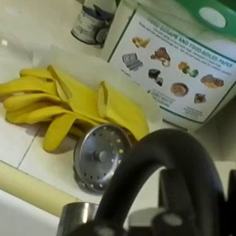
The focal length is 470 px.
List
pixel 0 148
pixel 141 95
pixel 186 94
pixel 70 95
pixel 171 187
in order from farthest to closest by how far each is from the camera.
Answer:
pixel 186 94, pixel 141 95, pixel 70 95, pixel 0 148, pixel 171 187

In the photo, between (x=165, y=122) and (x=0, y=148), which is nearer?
(x=0, y=148)

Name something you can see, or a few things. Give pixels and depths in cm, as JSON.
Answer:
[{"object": "white bin", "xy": [191, 40], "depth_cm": 69.8}]

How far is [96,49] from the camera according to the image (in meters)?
0.89

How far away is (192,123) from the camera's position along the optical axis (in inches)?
30.93

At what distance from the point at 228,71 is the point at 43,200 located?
36.7cm

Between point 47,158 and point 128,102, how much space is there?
0.17 meters

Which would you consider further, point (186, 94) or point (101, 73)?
point (186, 94)

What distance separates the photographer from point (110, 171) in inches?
21.76

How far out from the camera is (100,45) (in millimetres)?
909

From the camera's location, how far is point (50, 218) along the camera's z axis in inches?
19.88

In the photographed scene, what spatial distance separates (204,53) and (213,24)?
2.03 inches

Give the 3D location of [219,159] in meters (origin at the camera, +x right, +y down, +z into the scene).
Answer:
(0.165, 0.067, 0.764)

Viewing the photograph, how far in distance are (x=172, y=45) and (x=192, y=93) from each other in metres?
0.09

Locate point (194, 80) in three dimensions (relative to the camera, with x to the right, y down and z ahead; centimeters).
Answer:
(11.8, -5.8, 73.1)

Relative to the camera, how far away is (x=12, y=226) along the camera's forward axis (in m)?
0.50

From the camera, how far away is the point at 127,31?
2.368ft

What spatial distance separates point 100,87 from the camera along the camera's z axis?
67.8 cm
